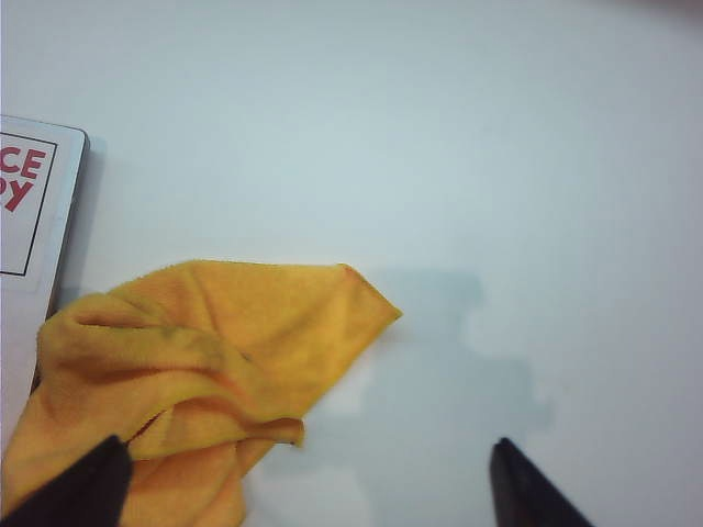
the orange-yellow rag @ (201, 361) L-R distance from jaws (inches; positive means right): -2.9
the orange-yellow rag @ (201, 361) camera distance (inches): 10.2
